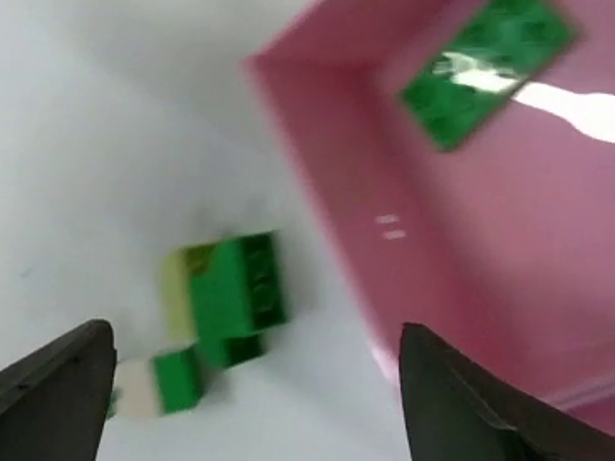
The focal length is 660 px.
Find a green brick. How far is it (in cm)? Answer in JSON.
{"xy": [520, 34], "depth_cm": 23.8}
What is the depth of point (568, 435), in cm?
8.4
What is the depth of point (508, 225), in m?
0.255
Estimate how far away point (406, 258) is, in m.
0.247
